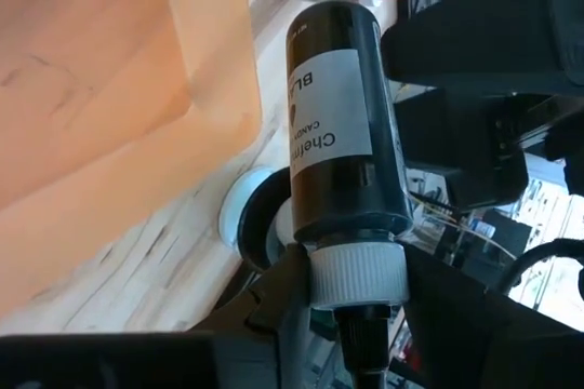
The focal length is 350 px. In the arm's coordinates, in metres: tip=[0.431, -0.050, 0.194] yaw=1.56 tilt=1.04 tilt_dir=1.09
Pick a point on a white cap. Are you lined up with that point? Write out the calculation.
White cap: pixel (357, 269)
Spot straight below the gripper: (23, 88)
Error right in the picture: about -0.011 m, ignoring height (the point only appears right of the landing spot because of the viewpoint)
Error up in the picture: about 0.012 m, ignoring height (the point only appears below the landing spot because of the viewpoint)
Picture right, in the arm's axes = (cos(yaw), sin(yaw)) = (cos(1.56), sin(1.56)) = (0.011, 1.000)
Picture up, in the arm's axes = (-sin(yaw), cos(yaw)) = (-1.000, 0.011)
Move = error right * picture right + error up * picture up = -0.011 * (0.011, 1.000) + 0.012 * (-1.000, 0.011) = (-0.012, -0.011) m
Target = tip + move = (0.431, -0.050) + (-0.012, -0.011) = (0.419, -0.061) m
Length of the move = sqrt((-0.012)^2 + (-0.011)^2) = 0.016 m
Lined up (within 0.02 m)? 0.016 < 0.02, so yes
